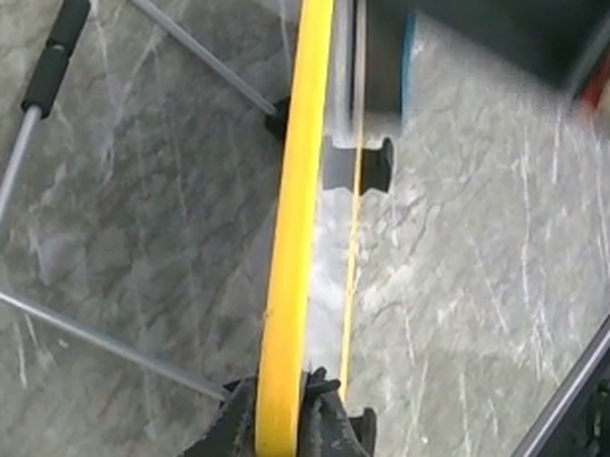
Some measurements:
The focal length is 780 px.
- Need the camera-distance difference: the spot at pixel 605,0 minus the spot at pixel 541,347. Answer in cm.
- About -34.0 cm.
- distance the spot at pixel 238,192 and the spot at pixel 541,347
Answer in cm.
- About 30.5 cm.
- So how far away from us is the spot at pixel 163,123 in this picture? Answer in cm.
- About 34.3 cm.
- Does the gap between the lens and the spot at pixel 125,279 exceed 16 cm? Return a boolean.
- True
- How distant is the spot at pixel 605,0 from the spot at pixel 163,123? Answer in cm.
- About 18.8 cm.
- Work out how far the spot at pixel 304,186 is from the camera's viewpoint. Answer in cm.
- About 12.4 cm.
